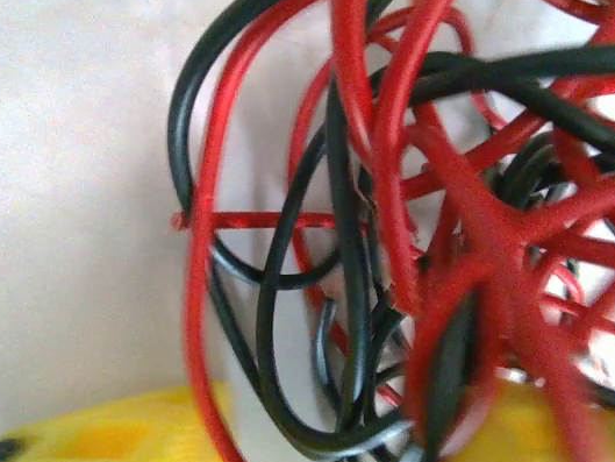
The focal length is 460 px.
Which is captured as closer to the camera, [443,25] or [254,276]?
[254,276]

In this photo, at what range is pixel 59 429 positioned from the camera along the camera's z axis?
0.071 m

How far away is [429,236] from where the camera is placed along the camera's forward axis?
0.115 m

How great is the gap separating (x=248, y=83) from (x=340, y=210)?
4.3 cm

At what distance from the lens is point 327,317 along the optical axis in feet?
0.330

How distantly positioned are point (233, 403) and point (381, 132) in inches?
2.57

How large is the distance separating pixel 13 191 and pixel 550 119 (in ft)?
0.291

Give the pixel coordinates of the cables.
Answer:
(409,229)

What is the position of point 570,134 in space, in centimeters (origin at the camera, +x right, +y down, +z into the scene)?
(3.9, -1.4, 6.6)

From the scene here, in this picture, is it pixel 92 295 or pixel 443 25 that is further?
pixel 443 25

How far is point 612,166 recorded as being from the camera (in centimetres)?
6.6

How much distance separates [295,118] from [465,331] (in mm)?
60

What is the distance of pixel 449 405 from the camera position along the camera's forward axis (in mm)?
66

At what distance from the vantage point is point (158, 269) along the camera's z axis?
0.089 metres

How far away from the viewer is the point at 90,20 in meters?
0.086

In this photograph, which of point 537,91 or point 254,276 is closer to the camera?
point 537,91

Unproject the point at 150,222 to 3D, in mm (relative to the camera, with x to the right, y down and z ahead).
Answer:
(-30, -2, 89)

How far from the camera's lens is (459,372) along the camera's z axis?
0.065 m
